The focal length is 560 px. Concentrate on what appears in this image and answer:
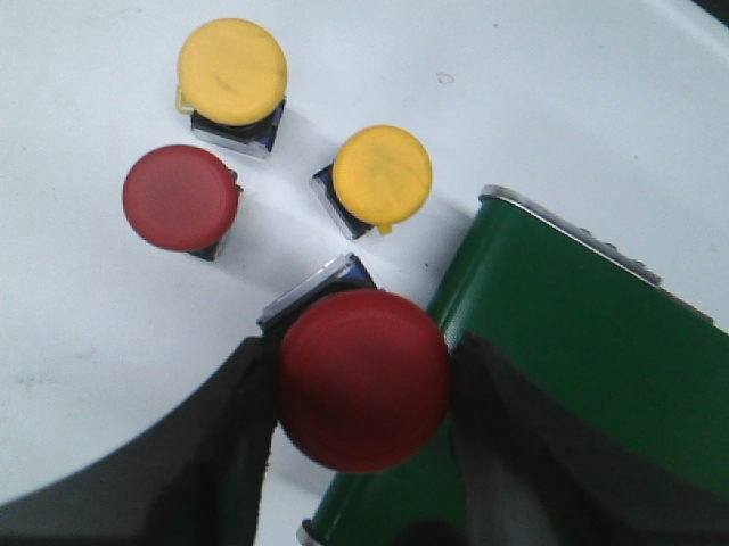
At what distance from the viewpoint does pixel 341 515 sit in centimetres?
21.2

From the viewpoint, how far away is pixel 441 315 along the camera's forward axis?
0.734 feet

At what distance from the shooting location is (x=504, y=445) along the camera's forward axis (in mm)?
85

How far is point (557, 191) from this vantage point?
30.8 centimetres

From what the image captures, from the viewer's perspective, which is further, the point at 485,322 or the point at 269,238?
the point at 269,238

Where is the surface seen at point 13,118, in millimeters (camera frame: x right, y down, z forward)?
(-159, -59, 256)

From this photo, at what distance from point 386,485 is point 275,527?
0.094 m

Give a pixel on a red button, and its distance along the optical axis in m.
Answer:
[361, 378], 0.108 m

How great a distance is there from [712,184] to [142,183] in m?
0.307

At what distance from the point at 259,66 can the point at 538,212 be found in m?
0.122

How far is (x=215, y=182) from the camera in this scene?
20.0 centimetres

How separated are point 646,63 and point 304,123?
0.197 metres

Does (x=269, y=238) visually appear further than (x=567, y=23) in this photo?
No

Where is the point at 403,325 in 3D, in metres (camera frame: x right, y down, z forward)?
(0.008, 0.015, 0.111)

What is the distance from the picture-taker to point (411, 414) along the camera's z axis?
10.9 centimetres

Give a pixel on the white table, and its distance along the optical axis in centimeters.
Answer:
[547, 91], 30.8 centimeters

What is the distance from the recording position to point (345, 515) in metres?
0.211

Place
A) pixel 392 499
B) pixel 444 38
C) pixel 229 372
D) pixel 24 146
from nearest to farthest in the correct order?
1. pixel 229 372
2. pixel 392 499
3. pixel 24 146
4. pixel 444 38

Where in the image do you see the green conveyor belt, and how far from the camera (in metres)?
(581, 364), 0.230 metres

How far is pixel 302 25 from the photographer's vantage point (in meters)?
0.283
